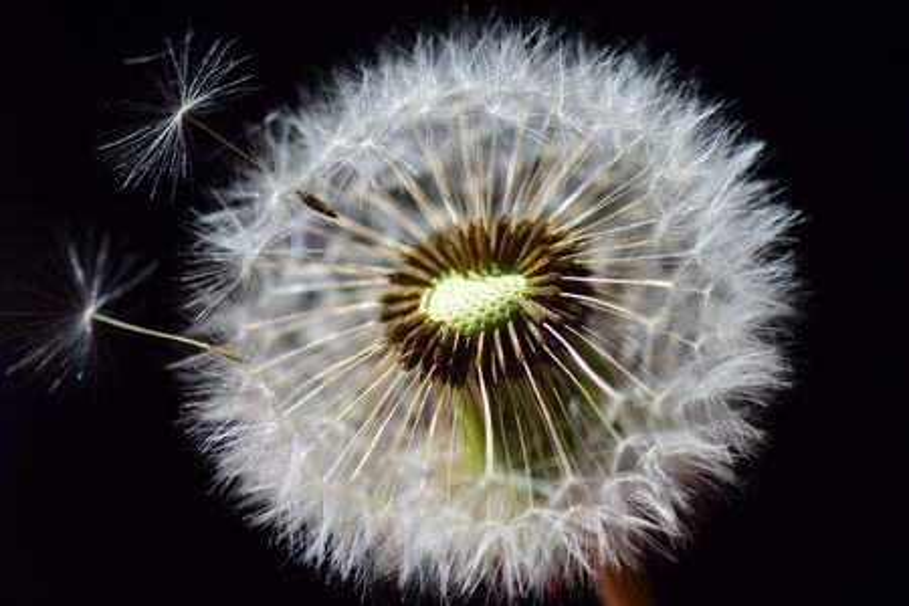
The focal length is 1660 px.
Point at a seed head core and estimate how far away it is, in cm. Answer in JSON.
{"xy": [481, 299], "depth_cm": 11.8}
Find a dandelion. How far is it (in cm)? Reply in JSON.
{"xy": [491, 316], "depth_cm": 11.8}
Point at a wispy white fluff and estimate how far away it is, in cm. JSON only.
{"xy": [172, 112], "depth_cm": 12.2}
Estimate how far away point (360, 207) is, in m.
0.13
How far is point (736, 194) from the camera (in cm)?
11.8
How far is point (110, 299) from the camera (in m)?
0.12
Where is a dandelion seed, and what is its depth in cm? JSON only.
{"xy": [85, 312], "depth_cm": 12.5}
